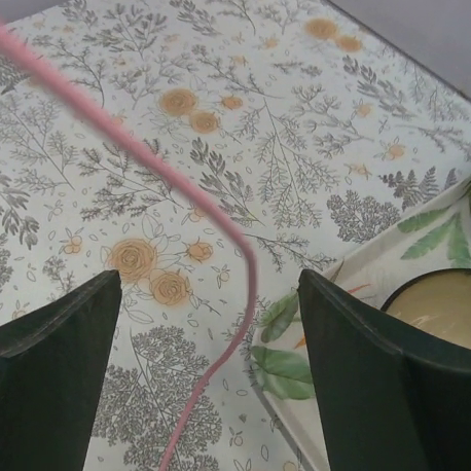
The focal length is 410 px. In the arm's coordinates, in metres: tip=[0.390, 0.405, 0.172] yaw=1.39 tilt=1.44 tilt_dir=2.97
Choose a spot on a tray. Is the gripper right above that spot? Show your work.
Tray: at (453, 231)
Going straight down, the gripper lands at: (220, 376)
Error right in the picture ≈ 0.191 m
Error up in the picture ≈ 0.111 m
Picture right, in the arm's axes = (cos(yaw), sin(yaw)) = (cos(1.39), sin(1.39)) = (0.180, 0.984)
Picture up, in the arm's axes = (-sin(yaw), cos(yaw)) = (-0.984, 0.180)
Move = error right · picture right + error up · picture up = 0.191 · (0.180, 0.984) + 0.111 · (-0.984, 0.180) = (-0.075, 0.208) m
Goal = tip + move = (0.390, 0.405) + (-0.075, 0.208) = (0.315, 0.613) m
Length of the move = √((-0.075)² + 0.208²) = 0.221 m
Lined up (within 0.02 m)? 0.221 ≥ 0.02, so no
